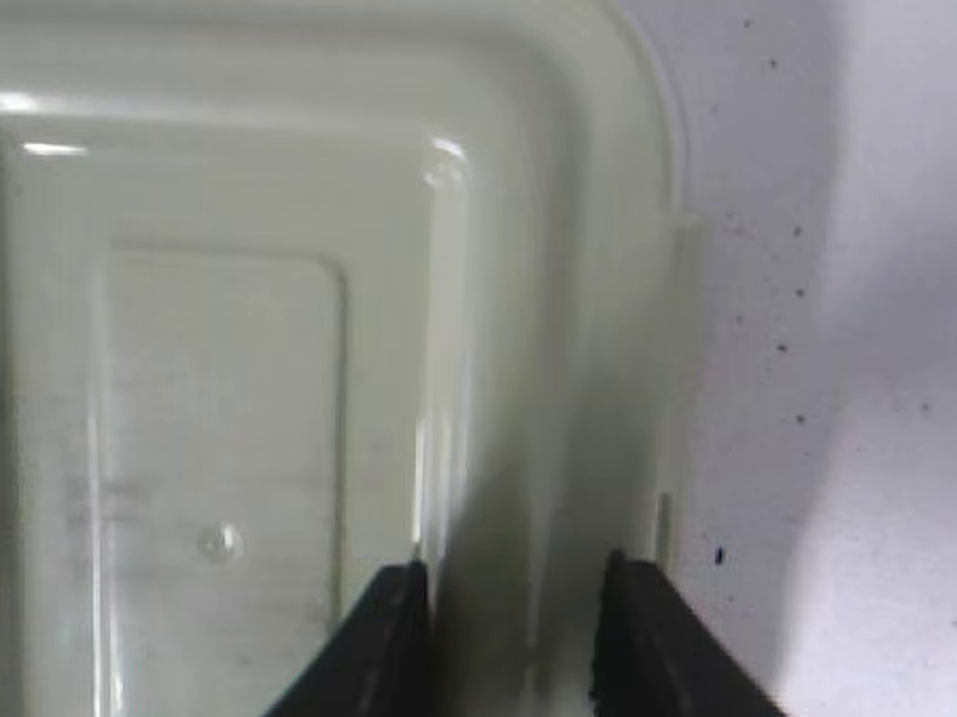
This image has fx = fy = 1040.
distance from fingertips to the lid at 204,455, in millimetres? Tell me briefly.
The lid at 204,455 is located 43mm from the end effector's fingertips.
